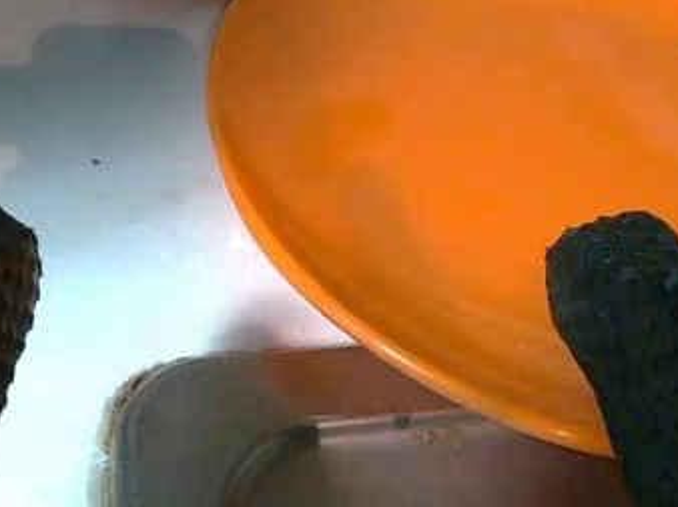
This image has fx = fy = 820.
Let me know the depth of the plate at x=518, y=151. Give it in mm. roughly 205 millimetres
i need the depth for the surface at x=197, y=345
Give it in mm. roughly 171 millimetres
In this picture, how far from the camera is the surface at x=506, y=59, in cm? roughly 23 centimetres
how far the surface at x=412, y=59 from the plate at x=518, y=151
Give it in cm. roughly 4 centimetres
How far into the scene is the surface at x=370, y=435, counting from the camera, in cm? roughly 16 centimetres
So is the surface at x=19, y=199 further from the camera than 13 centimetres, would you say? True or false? true
